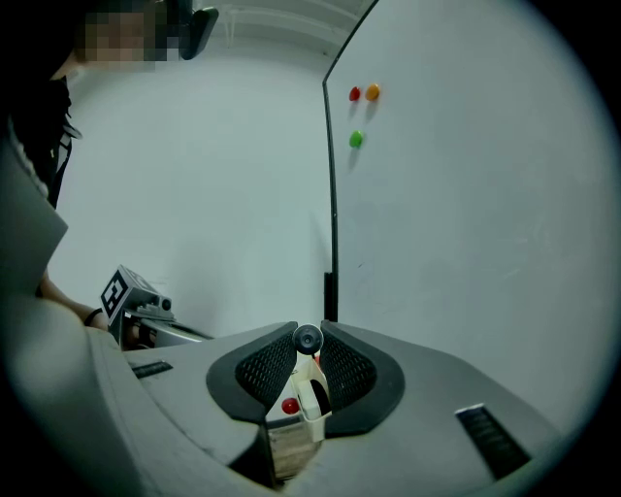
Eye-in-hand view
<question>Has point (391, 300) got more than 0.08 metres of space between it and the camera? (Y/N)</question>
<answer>Y</answer>
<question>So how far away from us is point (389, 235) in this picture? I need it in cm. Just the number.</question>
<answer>16.6</answer>
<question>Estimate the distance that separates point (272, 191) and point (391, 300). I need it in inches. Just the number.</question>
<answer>25.8</answer>
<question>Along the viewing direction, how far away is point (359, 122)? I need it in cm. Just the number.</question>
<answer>20.1</answer>
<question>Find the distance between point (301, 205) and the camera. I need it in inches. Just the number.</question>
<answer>28.2</answer>
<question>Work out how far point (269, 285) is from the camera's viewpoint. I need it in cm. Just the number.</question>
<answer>64.7</answer>
